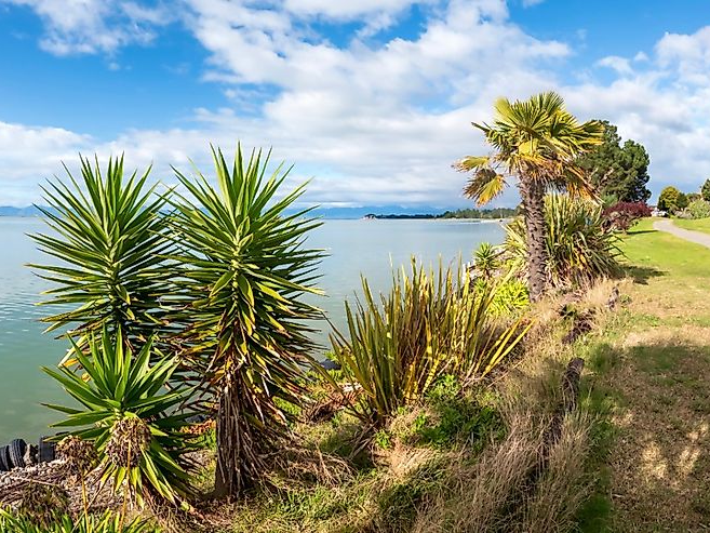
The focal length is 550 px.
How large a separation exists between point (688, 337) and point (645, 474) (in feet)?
15.6

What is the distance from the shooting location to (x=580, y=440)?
4723mm

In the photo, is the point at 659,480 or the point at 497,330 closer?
the point at 659,480

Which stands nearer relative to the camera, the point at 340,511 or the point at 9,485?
the point at 340,511

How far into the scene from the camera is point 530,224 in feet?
39.2

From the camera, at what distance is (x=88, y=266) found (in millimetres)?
4556

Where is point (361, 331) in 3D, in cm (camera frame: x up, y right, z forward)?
(-75, 7, 636)

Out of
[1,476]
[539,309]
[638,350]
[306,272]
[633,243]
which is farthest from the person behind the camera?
[633,243]

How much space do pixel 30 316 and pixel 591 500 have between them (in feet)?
50.1

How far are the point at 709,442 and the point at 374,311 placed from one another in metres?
3.50

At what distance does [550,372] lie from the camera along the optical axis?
6.73 metres

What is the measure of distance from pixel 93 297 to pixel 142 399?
3.60 ft

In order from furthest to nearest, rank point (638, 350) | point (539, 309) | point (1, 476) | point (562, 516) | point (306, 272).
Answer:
point (539, 309)
point (638, 350)
point (1, 476)
point (306, 272)
point (562, 516)

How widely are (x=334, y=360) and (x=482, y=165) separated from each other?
233 inches

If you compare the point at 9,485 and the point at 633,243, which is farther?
the point at 633,243

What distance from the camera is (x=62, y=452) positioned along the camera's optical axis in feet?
11.4

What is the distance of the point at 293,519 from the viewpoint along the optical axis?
15.1 feet

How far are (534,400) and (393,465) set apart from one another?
1.71m

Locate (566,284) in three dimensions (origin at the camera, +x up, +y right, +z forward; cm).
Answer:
(-44, 506, 1321)

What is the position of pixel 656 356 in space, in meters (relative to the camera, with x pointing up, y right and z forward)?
(-1.27, 4.25, 7.81)

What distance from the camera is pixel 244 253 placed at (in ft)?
15.2

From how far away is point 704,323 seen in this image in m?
9.65

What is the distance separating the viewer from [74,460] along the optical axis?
3446 mm
